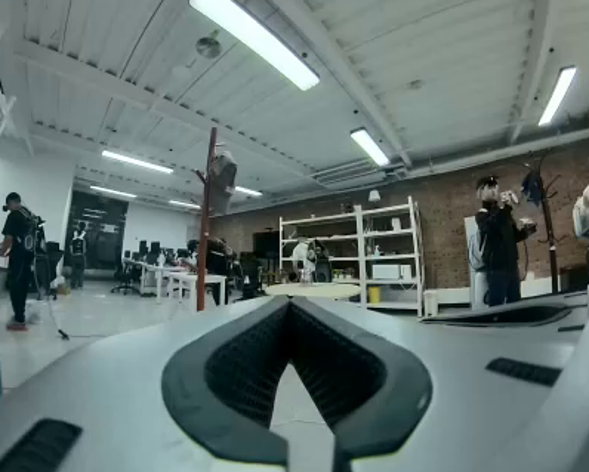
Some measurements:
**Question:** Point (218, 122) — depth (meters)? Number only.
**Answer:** 2.19

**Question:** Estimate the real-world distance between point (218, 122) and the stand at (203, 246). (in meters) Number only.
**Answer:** 2.02

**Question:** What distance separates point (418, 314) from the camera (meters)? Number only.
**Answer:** 2.72

